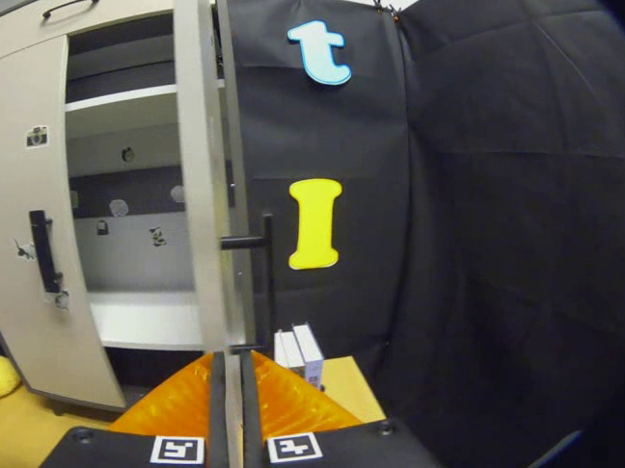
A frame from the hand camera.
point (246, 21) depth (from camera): 67.3 cm.
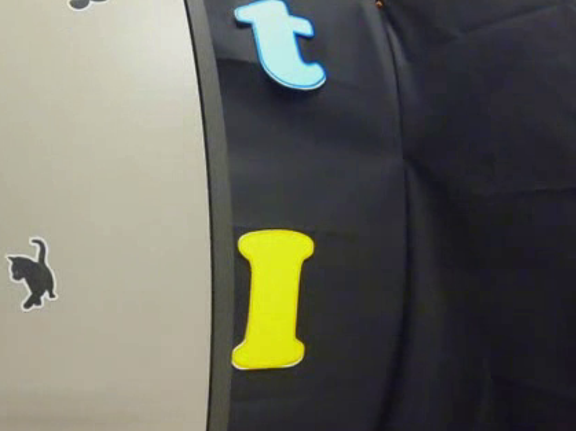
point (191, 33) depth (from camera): 34.4 cm.
